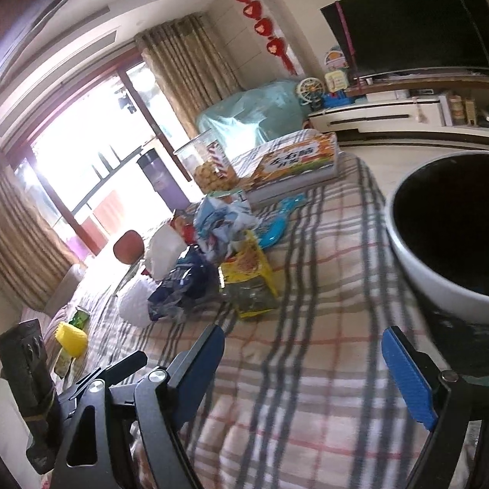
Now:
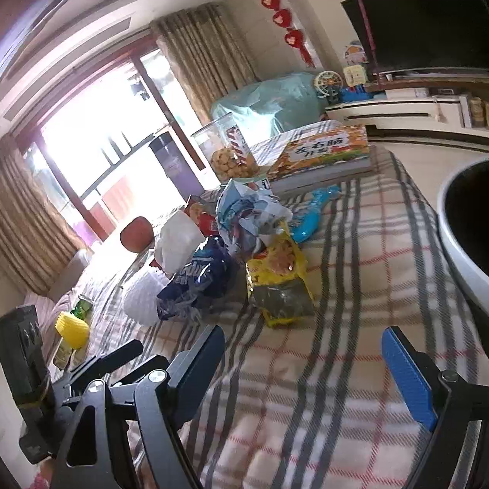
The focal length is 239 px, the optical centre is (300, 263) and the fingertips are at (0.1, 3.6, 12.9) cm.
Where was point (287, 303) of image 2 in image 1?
[256, 300]
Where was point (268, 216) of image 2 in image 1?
[240, 225]
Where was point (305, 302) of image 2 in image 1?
[271, 297]
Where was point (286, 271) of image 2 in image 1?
[251, 271]
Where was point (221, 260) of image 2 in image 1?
[200, 265]
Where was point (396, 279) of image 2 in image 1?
[346, 273]
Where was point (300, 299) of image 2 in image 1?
[267, 295]
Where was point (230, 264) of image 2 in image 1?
[208, 268]
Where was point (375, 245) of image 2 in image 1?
[330, 245]
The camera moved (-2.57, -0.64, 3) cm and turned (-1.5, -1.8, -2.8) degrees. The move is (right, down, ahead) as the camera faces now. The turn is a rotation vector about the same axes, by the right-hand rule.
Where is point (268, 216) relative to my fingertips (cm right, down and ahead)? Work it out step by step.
Same point in image 1: (240, 225)
Lens distortion: too large to triangulate
Depth by eye: about 20.6 cm
Right of the camera = (x - centre x) * depth / focal length = (268 - 300) * 20.6 / 239 = -2.8 cm
Down from the camera = (y - centre y) * depth / focal length = (216 - 263) * 20.6 / 239 = -4.1 cm
Offset = (right, down, depth) - fingertips = (-2.8, -4.1, 20.6) - (0.1, 3.6, 12.9) = (-2.9, -7.7, 7.7) cm
If I closed now, would that point be between the fingertips? no
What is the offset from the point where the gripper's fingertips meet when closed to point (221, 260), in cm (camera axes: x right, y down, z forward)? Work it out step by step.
Same point in image 1: (200, 265)
Lens distortion: too large to triangulate
Depth by eye: about 20.2 cm
Right of the camera: about -7.0 cm
Down from the camera: about -0.3 cm
Offset = (right, down, depth) - fingertips = (-7.0, -0.3, 20.2) - (0.1, 3.6, 12.9) = (-7.1, -3.9, 7.3) cm
If I closed now, would that point be between the fingertips? no
